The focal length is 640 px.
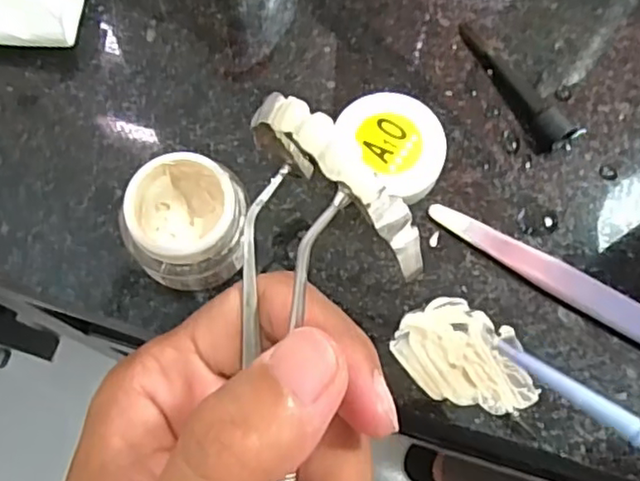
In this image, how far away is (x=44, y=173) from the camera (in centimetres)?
18.5

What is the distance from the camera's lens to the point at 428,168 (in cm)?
17.8

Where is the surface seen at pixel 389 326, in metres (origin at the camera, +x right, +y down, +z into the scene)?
(0.019, 0.023, 0.173)

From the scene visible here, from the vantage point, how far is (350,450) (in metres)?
0.141

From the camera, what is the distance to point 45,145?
7.39 inches

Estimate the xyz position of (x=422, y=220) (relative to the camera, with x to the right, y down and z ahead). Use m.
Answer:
(0.029, -0.006, 0.182)

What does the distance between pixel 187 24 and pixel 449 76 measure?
0.083m

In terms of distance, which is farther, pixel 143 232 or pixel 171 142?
pixel 171 142

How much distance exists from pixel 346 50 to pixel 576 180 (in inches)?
3.11

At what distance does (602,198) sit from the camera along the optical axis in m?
0.184

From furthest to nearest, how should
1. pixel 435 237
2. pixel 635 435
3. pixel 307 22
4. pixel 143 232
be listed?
pixel 307 22, pixel 435 237, pixel 143 232, pixel 635 435

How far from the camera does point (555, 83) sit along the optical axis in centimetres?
19.6

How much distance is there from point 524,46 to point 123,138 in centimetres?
12.6

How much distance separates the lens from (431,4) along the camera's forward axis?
8.04 inches

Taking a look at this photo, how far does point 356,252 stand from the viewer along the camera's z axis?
0.179 metres

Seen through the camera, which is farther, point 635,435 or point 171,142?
point 171,142

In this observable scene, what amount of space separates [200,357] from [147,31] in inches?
4.24

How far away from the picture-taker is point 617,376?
0.169 metres

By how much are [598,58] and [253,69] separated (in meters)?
0.107

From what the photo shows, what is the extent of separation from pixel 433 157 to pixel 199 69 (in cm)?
7.7

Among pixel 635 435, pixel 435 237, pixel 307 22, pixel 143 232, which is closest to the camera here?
pixel 635 435

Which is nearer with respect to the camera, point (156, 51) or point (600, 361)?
point (600, 361)

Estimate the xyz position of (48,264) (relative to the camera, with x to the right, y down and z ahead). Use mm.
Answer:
(-75, 7, 176)
